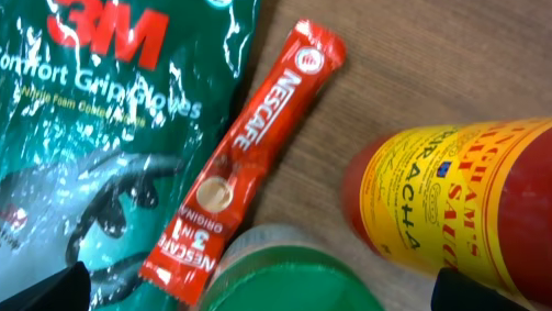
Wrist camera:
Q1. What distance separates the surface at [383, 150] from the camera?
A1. approx. 15.5 cm

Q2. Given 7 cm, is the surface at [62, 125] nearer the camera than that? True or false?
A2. false

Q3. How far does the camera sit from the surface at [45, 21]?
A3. approx. 17.2 cm

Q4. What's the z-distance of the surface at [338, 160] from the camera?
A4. approx. 19.5 cm

